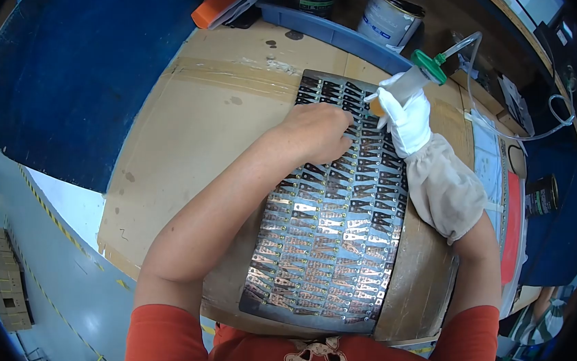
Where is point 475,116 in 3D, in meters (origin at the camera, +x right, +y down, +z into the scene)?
(0.392, -0.123, 0.293)

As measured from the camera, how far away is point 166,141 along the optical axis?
12.23 inches

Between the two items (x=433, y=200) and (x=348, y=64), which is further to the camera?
(x=348, y=64)

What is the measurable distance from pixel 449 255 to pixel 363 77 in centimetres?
36.5

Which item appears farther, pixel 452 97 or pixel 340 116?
pixel 452 97

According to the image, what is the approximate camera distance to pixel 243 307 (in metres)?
0.249

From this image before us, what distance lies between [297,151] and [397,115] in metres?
0.137

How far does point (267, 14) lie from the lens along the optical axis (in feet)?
1.183

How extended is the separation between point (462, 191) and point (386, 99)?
0.515ft

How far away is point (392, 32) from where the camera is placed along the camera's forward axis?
27.2 cm

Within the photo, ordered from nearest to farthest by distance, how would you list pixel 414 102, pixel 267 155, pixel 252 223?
pixel 267 155 → pixel 414 102 → pixel 252 223

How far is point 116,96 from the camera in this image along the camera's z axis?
250 mm

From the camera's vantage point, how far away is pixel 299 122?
0.681 feet

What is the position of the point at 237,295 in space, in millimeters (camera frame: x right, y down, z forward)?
(-75, 171, 273)

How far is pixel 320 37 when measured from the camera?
370 millimetres

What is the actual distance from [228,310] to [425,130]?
375mm

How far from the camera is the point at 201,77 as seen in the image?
1.113ft

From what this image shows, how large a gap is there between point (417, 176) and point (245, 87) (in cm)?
30.6

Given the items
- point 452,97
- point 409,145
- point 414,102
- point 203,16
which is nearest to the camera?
point 414,102

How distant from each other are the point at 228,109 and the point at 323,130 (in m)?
0.194

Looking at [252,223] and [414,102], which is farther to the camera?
[252,223]

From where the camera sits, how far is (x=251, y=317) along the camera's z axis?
0.265 meters

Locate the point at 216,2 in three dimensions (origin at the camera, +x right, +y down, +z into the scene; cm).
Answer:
(-17.5, -42.8, 35.3)
